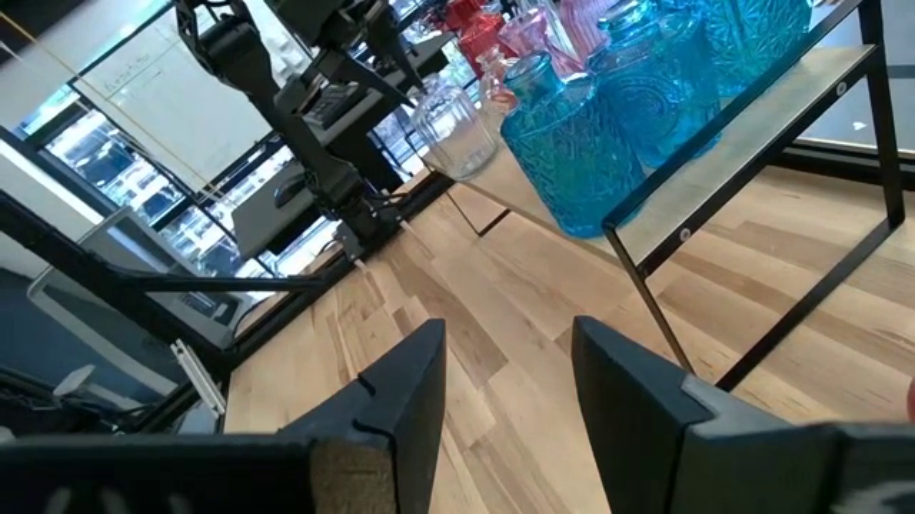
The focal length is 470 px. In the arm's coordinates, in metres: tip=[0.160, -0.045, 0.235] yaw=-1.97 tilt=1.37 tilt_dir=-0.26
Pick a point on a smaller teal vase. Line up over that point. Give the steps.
Smaller teal vase: at (566, 143)
Going straight down, the gripper lands: below the picture
Error right in the picture: about 0.027 m
Error up in the picture: about 0.167 m
Picture right, in the arm's axes = (cos(yaw), sin(yaw)) = (cos(-1.97), sin(-1.97)) = (-0.389, -0.921)
Picture up, in the arm's axes = (-sin(yaw), cos(yaw)) = (0.921, -0.389)
Move = error right * picture right + error up * picture up = 0.027 * (-0.389, -0.921) + 0.167 * (0.921, -0.389) = (0.143, -0.090) m
New position = tip + move = (0.160, -0.045) + (0.143, -0.090) = (0.303, -0.135) m
Length of the move = sqrt(0.143^2 + (-0.090)^2) = 0.169 m
Lined up already (within 0.02 m)? 0.169 >= 0.02, so no
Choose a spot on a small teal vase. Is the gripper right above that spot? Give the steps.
Small teal vase: at (652, 70)
Going straight down, the gripper lands: below the picture
Error right in the picture: about 0.083 m
Error up in the picture: about 0.181 m
Picture right, in the arm's axes = (cos(yaw), sin(yaw)) = (cos(-1.97), sin(-1.97)) = (-0.389, -0.921)
Picture up, in the arm's axes = (-sin(yaw), cos(yaw)) = (0.921, -0.389)
Move = error right * picture right + error up * picture up = 0.083 * (-0.389, -0.921) + 0.181 * (0.921, -0.389) = (0.134, -0.147) m
New position = tip + move = (0.160, -0.045) + (0.134, -0.147) = (0.294, -0.192) m
Length of the move = sqrt(0.134^2 + (-0.147)^2) = 0.199 m
Lined up (within 0.02 m)? 0.199 >= 0.02, so no
